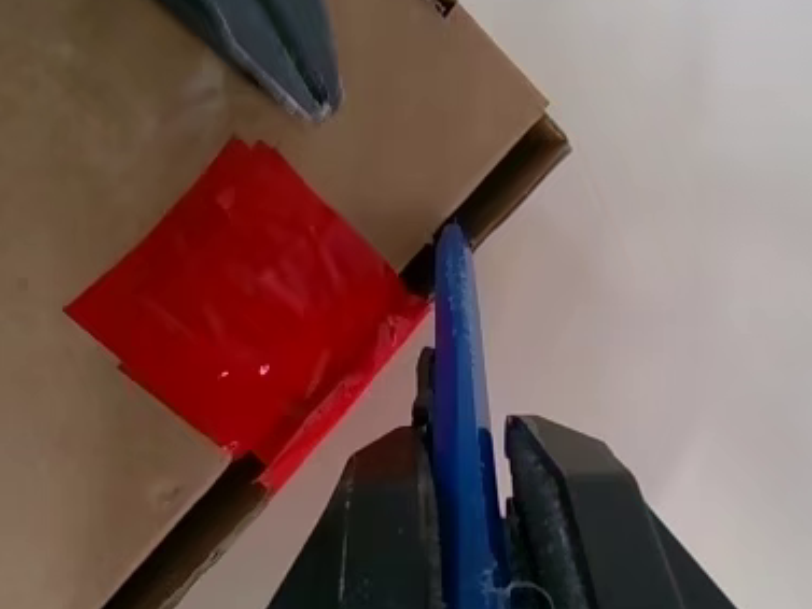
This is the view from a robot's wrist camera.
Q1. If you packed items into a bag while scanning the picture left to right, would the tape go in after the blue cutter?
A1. no

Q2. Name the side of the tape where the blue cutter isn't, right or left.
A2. left

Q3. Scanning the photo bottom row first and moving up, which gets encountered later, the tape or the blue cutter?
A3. the tape

